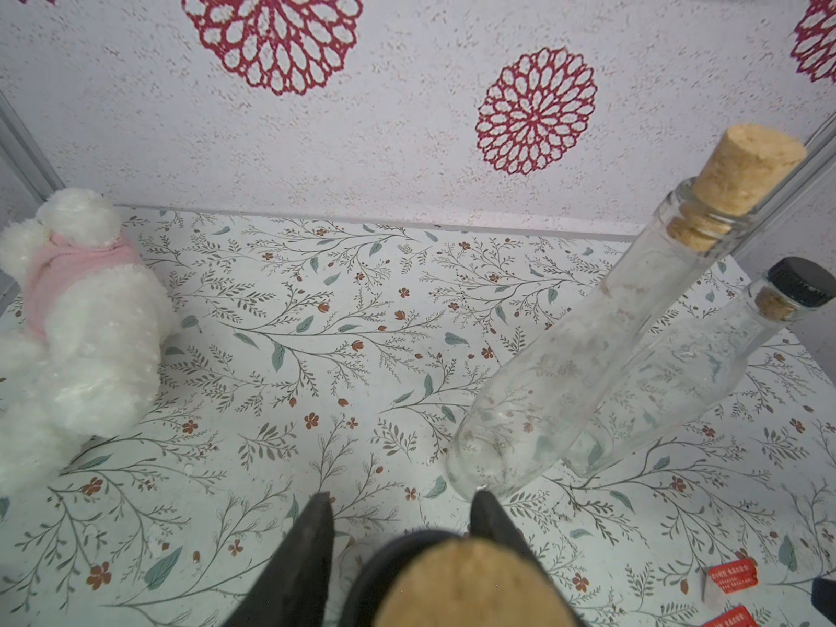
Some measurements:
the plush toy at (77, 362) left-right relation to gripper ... left
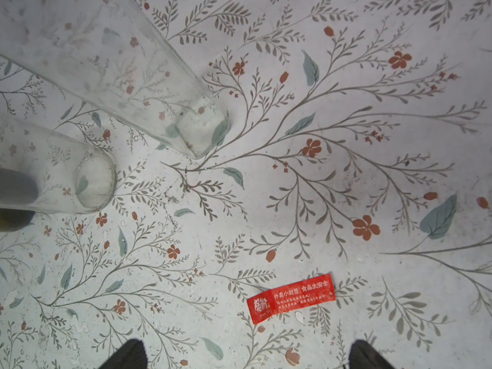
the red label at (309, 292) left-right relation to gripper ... right
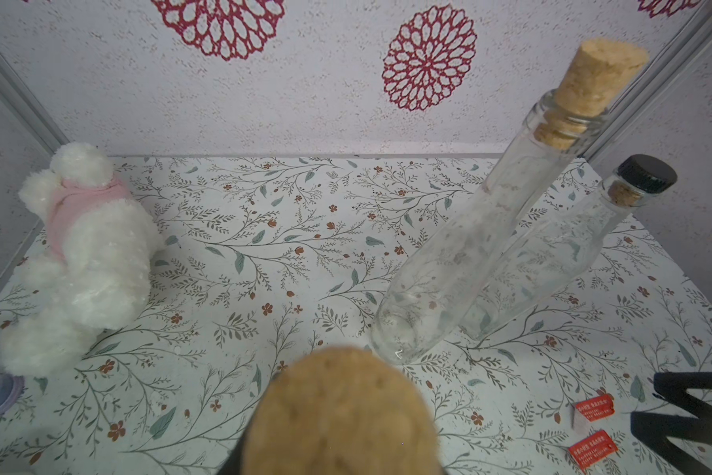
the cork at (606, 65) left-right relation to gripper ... right
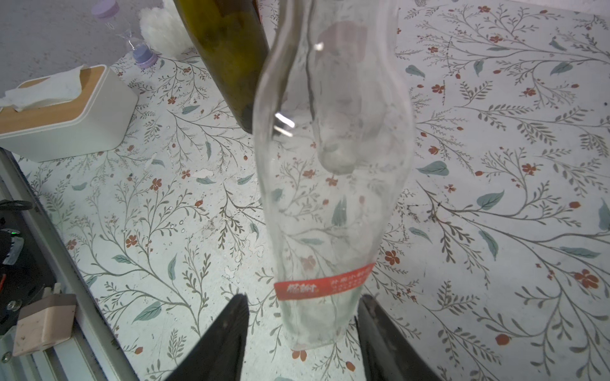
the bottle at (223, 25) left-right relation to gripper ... left
